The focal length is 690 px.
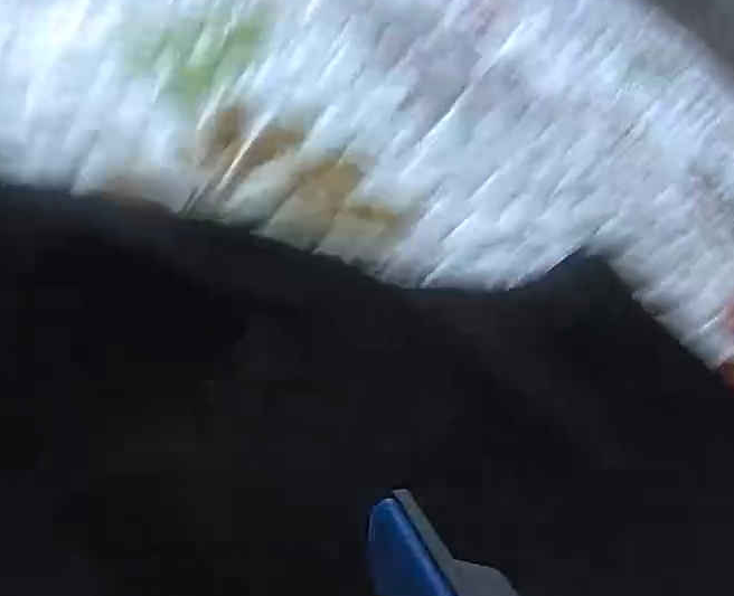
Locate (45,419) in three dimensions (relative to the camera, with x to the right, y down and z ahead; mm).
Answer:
(-78, 30, 153)

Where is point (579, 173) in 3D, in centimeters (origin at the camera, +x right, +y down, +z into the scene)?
(13.0, -7.2, 39.2)

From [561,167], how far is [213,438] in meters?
0.28

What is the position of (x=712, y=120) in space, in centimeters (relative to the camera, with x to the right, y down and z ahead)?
(37.4, -17.9, 63.8)

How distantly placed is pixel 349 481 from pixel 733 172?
557mm

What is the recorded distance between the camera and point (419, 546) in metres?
0.10

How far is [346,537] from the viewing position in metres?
0.18

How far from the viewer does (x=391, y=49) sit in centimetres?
35.9

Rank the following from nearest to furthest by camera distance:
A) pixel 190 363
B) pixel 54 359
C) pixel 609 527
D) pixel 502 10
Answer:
1. pixel 54 359
2. pixel 190 363
3. pixel 609 527
4. pixel 502 10

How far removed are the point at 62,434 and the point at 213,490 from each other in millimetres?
42

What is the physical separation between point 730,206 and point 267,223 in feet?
1.48

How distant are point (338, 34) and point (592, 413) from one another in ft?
0.73

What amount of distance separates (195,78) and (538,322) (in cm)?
17.3

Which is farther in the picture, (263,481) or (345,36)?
(345,36)

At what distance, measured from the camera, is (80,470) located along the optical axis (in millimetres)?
152

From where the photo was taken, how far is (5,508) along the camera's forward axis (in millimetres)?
137

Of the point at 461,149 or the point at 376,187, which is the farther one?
the point at 461,149

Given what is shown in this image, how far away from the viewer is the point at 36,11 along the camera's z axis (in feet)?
0.79

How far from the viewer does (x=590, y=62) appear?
1.739 feet

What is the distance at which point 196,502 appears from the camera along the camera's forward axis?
0.17 metres

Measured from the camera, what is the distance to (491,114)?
37.4cm

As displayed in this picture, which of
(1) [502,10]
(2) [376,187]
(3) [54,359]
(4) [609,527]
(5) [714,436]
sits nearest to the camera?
(3) [54,359]

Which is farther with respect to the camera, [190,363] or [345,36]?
[345,36]
